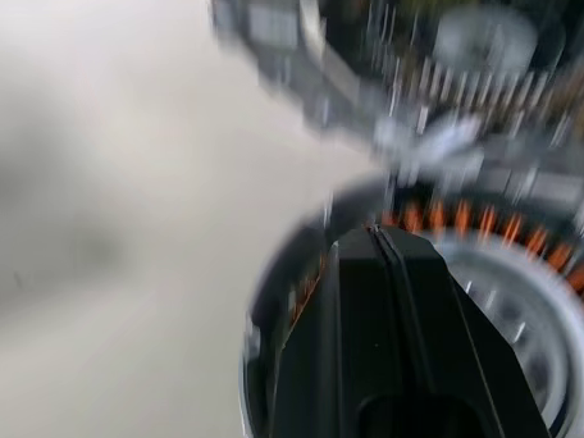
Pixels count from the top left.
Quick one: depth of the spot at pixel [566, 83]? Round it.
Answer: 8 centimeters from the camera.
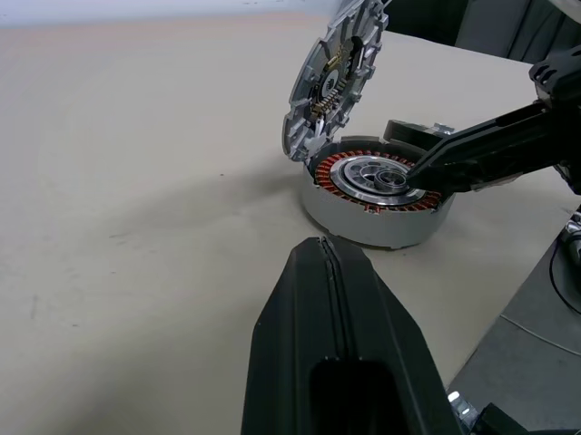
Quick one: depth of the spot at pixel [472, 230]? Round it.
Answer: 22 centimeters from the camera.
